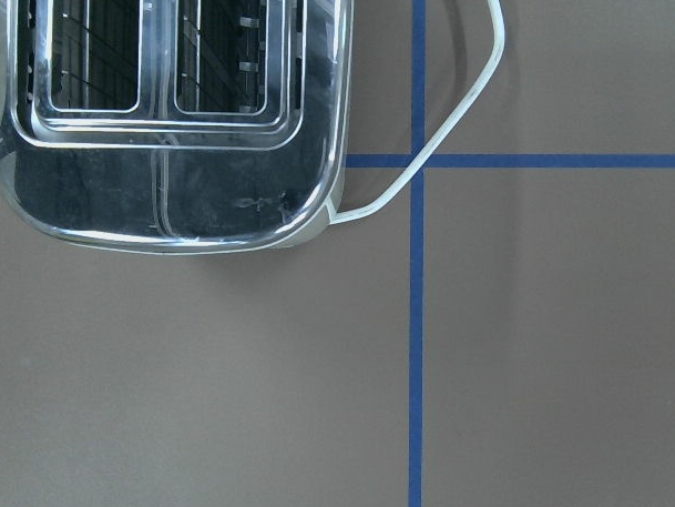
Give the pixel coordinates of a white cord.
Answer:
[472, 95]

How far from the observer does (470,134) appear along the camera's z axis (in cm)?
38.8

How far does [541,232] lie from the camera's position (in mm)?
389

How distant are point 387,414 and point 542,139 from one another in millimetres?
239

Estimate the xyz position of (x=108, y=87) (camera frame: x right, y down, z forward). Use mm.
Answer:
(-119, -87, 266)

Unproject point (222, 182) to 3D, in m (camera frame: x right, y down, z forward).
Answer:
(-0.047, -0.029, 0.210)

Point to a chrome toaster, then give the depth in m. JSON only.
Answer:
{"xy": [167, 110], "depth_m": 0.211}

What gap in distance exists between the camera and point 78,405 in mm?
401

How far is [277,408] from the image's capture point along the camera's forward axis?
15.63 inches

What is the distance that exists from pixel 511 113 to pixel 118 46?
272 mm

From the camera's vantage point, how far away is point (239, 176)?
0.210 meters

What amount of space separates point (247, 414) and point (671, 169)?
14.56 inches

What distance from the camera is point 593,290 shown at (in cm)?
38.9

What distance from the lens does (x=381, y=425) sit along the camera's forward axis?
0.396 meters

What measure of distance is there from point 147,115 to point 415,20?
0.828ft

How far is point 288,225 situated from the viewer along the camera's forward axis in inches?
8.36
